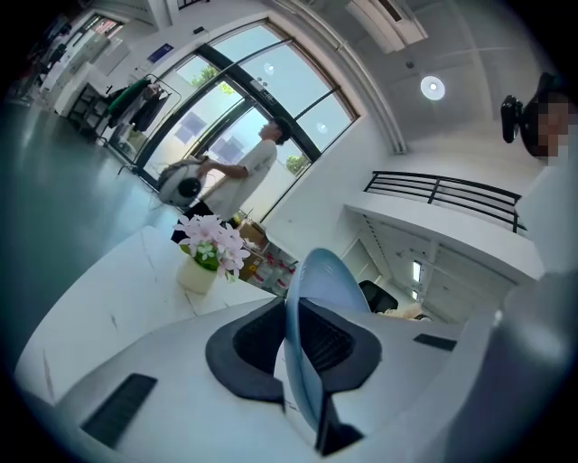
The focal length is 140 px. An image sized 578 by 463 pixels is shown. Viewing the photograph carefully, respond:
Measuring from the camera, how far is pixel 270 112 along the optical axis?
6.652 ft

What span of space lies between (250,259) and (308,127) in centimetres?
273.1

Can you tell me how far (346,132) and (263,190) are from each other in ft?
7.43

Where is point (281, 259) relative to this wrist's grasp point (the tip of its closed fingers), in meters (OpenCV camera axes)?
(-0.150, 0.474, 2.271)

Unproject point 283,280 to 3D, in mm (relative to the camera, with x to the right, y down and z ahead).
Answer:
(-105, 857, 2228)

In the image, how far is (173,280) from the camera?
0.856ft

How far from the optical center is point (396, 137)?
2583mm

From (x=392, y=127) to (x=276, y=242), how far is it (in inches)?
155.82

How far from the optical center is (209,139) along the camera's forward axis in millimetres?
1844

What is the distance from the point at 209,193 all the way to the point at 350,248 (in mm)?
3457

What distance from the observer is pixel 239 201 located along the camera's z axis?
3.120ft

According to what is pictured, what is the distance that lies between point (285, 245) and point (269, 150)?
2.03m

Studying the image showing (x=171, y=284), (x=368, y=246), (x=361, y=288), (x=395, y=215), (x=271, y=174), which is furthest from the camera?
(x=368, y=246)

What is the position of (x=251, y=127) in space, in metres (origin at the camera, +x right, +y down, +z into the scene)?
(-0.672, -1.841, 2.041)

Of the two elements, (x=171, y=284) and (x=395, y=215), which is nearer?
(x=171, y=284)

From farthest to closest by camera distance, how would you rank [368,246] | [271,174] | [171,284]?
[368,246]
[271,174]
[171,284]

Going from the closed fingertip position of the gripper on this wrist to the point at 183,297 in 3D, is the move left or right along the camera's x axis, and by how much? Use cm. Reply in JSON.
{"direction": "left", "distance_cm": 25.0}

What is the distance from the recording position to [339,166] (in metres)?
2.62

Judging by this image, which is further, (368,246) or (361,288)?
(368,246)

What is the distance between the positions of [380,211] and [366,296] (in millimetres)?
1937

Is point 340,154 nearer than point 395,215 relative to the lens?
No

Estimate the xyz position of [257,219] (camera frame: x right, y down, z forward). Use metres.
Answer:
(-0.618, -0.217, 2.628)

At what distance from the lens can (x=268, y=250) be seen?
2.22 m

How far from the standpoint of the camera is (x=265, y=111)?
200.3cm

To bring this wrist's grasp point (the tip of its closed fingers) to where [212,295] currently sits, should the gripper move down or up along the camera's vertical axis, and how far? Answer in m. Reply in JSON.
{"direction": "down", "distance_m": 0.127}

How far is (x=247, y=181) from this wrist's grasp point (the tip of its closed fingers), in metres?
0.94

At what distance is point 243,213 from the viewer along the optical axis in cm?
245.0
